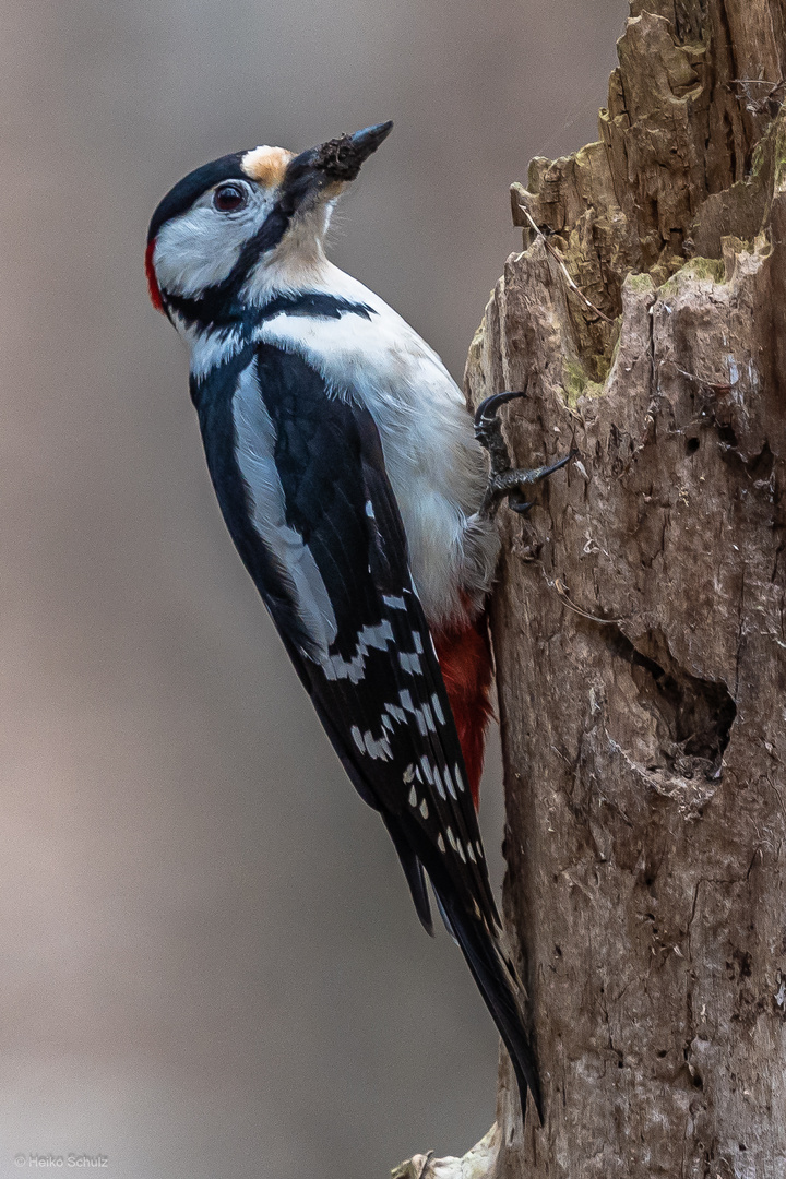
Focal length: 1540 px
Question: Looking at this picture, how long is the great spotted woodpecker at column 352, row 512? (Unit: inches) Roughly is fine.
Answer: 9

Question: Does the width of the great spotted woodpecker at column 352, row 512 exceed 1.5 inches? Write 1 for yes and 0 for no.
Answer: 1

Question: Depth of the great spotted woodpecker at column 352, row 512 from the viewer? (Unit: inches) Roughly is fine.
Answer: 13

